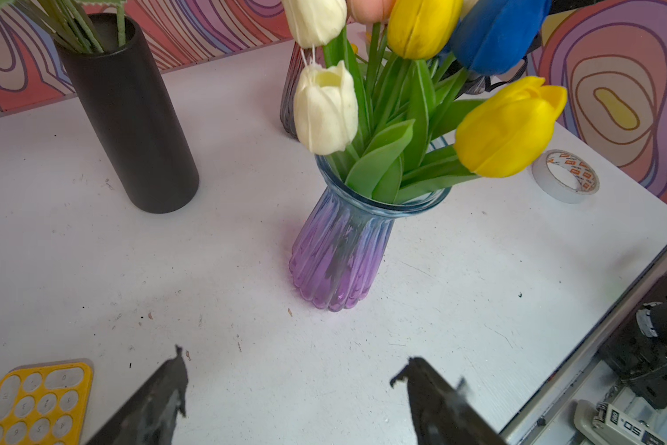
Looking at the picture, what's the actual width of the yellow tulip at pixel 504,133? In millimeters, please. 32 mm.
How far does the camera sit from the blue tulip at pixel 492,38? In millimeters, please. 134 mm.
